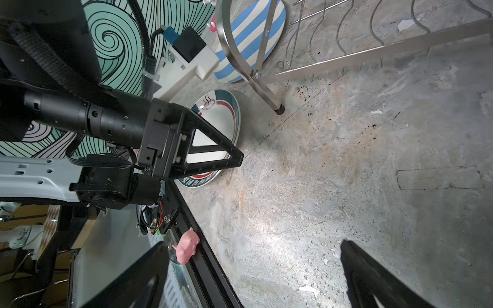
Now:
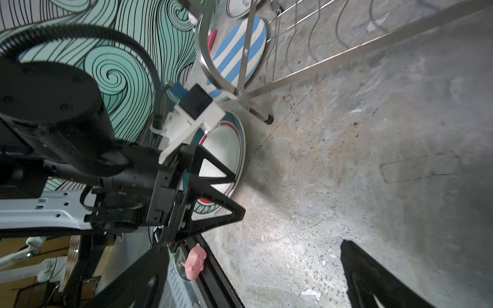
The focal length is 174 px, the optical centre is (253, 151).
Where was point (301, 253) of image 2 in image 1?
[302, 250]
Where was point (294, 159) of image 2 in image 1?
[304, 153]
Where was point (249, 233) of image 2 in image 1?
[248, 223]
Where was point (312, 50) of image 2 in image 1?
[334, 42]
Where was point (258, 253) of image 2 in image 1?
[256, 244]
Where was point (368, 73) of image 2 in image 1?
[394, 74]
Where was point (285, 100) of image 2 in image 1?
[299, 91]
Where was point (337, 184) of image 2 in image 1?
[348, 185]
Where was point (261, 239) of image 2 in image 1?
[260, 230]
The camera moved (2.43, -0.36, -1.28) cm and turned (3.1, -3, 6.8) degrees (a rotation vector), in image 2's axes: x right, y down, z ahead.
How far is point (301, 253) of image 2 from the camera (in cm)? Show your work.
Match in image 1: (302, 250)
Lens distortion: small, but non-square pixels can throw off triangulation
Depth ≈ 20.9 cm
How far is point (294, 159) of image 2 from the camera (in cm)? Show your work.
Match in image 1: (304, 153)
Lens distortion: small
Corrected for the turn = (304, 153) rotated by (-3.1, 3, -6.8) degrees = (315, 156)
Disparity in x = 315 - 294 = 21 px
Pixels from centre = 315 - 253 = 62 px
Depth = (focal length · move right - pixels from centre · move ahead) / disparity = (174 · 2.43 - 62 · (-1.28)) / 21 = (422.82 - (-79.36)) / 21 = 502.18 / 21 = 23.9 cm
